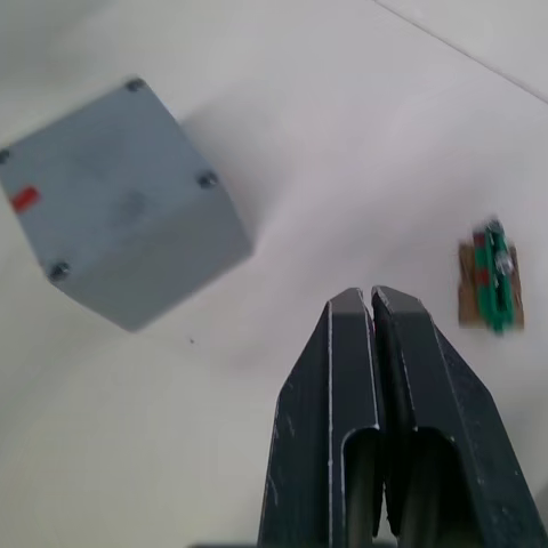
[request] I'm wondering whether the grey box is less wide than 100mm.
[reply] Yes.
